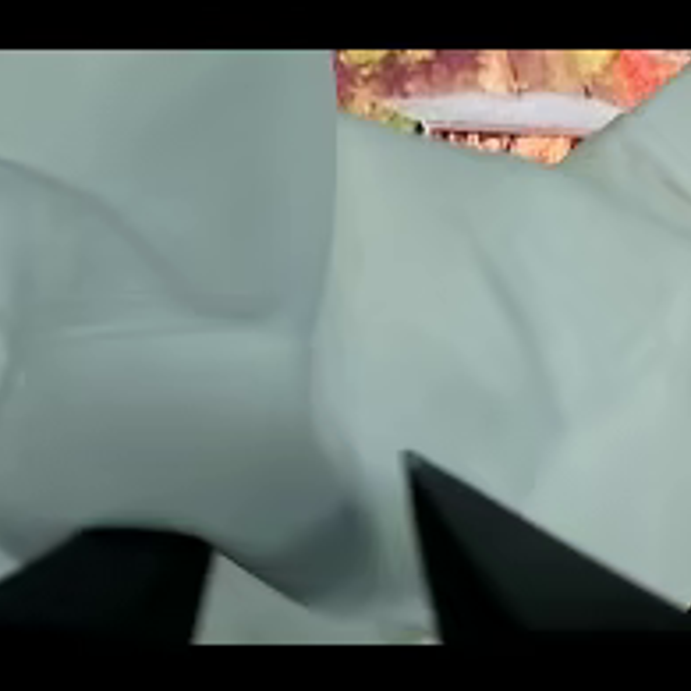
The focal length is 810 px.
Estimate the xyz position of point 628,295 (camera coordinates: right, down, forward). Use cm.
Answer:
(10.9, -1.9, 32.0)

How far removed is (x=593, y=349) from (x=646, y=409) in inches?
1.28

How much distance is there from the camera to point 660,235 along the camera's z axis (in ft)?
1.053

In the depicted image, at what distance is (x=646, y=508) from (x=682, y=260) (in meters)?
0.098

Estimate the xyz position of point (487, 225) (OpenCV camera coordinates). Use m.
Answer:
(0.053, -0.045, 0.310)

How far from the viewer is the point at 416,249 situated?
302 millimetres

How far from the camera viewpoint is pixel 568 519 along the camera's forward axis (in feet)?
1.052

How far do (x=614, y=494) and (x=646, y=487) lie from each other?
0.013m

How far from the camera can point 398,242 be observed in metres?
0.300

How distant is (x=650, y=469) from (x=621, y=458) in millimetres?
12

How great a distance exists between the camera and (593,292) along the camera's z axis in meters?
0.317

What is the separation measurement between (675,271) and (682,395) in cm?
4.8

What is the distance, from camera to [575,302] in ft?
1.033

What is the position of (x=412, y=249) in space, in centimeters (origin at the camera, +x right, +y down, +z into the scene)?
(2.5, -3.5, 30.2)

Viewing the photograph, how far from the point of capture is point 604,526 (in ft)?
1.056

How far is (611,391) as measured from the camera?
1.047ft

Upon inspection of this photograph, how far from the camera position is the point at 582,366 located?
31.6 centimetres

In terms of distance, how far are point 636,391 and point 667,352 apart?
0.019 m
